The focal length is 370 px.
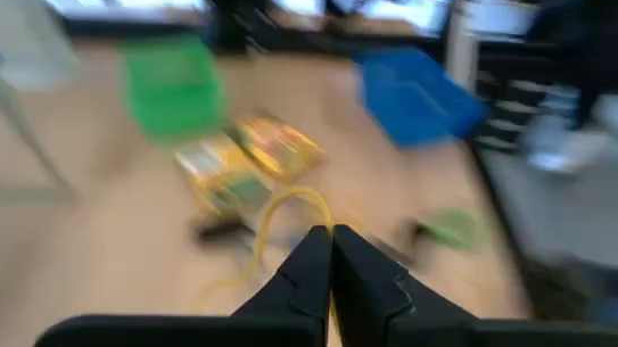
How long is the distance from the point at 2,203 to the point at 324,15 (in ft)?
2.014

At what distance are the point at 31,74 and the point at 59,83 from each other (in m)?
0.040

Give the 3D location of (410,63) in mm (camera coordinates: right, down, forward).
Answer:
(156, -170, 577)

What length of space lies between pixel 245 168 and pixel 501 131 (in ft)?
1.775

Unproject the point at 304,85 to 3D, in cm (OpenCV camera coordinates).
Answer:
(-0.8, -13.7, 57.9)

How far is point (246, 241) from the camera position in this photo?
381 mm

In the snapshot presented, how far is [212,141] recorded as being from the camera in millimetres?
477

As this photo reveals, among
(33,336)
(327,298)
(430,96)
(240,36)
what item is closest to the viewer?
(327,298)

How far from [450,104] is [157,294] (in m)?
0.443

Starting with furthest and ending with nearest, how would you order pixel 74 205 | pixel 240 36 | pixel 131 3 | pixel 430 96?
1. pixel 131 3
2. pixel 240 36
3. pixel 430 96
4. pixel 74 205

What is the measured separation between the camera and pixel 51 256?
0.349 m

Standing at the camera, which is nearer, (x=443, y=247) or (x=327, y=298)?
(x=327, y=298)

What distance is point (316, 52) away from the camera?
637 millimetres

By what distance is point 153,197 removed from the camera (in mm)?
408

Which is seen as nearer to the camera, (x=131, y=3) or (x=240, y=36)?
(x=240, y=36)

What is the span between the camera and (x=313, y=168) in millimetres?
460

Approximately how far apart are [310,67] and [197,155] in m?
0.264

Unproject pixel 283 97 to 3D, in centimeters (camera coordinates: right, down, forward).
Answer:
(-3.8, -11.4, 55.4)

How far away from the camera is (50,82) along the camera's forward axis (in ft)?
1.734

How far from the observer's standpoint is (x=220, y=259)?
0.364 m

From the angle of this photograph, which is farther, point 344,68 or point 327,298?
point 344,68

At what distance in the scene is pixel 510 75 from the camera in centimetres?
65.3

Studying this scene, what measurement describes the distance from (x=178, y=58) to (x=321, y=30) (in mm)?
255
